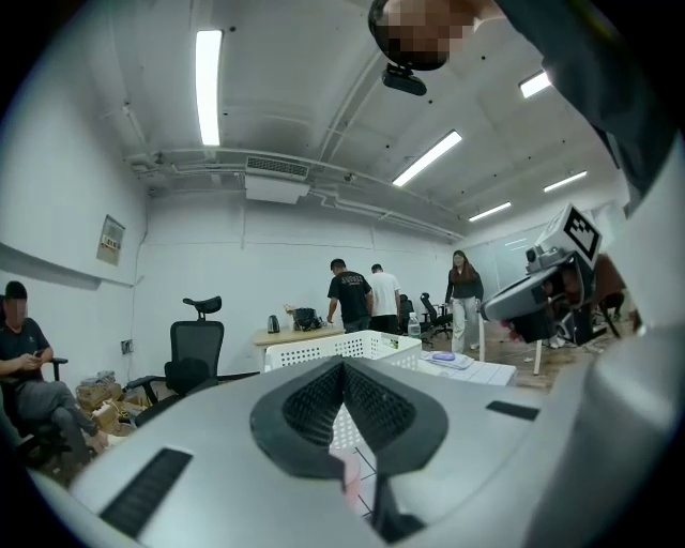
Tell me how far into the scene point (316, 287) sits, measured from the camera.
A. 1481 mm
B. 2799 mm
B. 2799 mm

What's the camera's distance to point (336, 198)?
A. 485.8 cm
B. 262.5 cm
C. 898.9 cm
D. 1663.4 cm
B. 262.5 cm

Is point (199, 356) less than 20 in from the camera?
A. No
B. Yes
A. No

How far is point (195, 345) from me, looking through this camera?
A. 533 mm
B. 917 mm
B. 917 mm

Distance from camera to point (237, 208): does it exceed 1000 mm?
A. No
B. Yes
B. Yes

